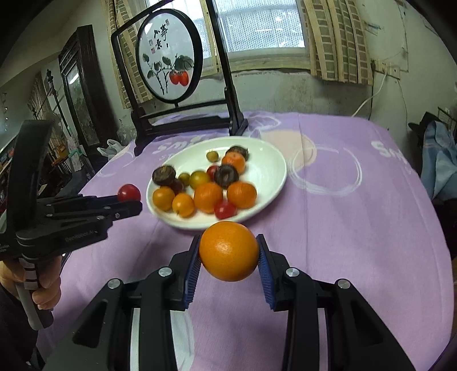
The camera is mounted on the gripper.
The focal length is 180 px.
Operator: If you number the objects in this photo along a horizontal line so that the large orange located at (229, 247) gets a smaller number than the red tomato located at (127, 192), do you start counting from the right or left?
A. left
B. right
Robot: B
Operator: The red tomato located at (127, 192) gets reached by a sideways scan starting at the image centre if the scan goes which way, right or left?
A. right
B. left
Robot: B
